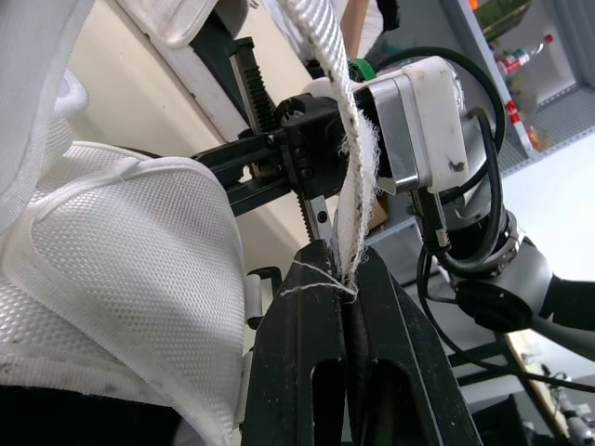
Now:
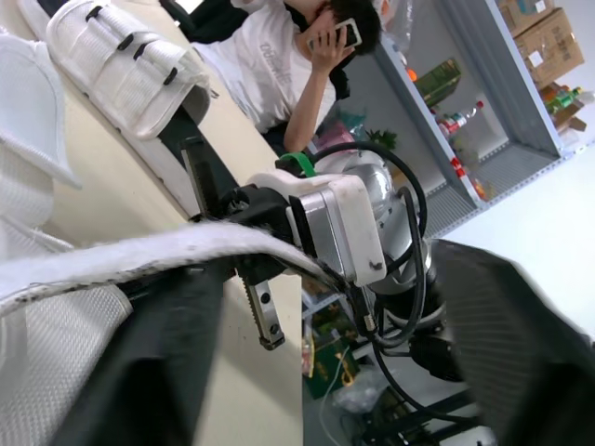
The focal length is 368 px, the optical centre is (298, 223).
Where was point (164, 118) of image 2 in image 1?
[196, 22]
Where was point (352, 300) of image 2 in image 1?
moved
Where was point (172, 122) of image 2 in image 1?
[205, 28]
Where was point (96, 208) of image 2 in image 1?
[122, 117]
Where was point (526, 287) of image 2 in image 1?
on the gripper
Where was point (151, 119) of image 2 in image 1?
[182, 23]
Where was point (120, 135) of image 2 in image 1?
[149, 42]
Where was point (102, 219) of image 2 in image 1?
[129, 130]
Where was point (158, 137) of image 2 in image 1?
[190, 45]
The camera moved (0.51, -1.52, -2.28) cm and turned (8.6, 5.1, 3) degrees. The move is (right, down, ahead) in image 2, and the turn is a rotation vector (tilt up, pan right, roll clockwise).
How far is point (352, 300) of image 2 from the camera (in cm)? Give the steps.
Match in image 1: it moved, so can't triangulate
Depth by eye: about 17.9 cm
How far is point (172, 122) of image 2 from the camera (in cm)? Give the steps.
Match in image 1: (205, 28)
Lens distortion: small
Without the rotation = (205, 28) rotated by (-8.6, -5.1, -3) degrees = (168, 95)
Shift in y = 95 - 122 = -27 px
Pixels from centre = 95 - 223 = -128 px
Depth = (focal length * move down - pixels from centre * move ahead) / shift = (368 * (-1.52) - (-128) * (-2.28)) / (-27) = (-559.36 - 291.84) / (-27) = -851.2 / (-27) = 31.5 cm
